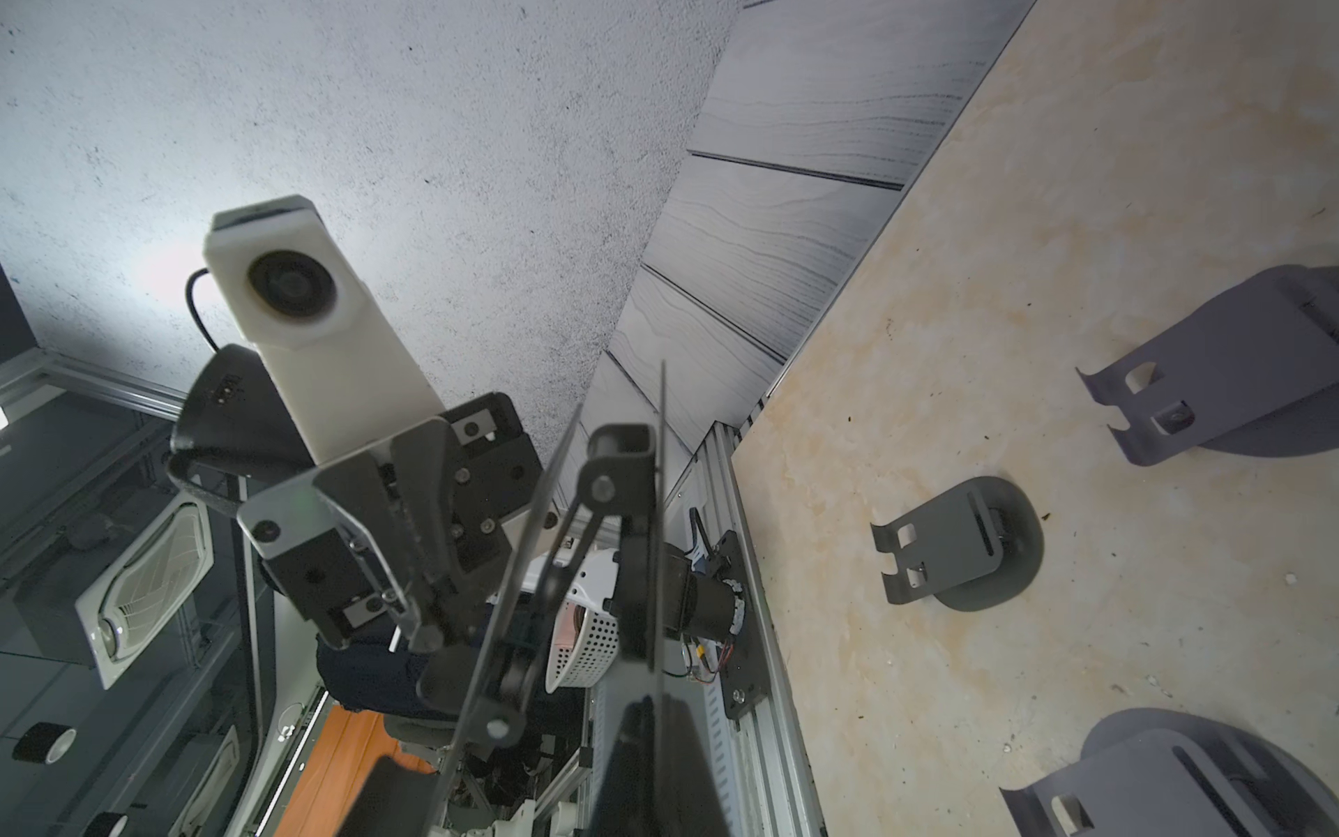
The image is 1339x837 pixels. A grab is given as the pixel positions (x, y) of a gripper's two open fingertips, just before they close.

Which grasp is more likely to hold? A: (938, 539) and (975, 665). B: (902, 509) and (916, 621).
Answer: B

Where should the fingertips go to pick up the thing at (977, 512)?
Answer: [[905, 507], [939, 619]]

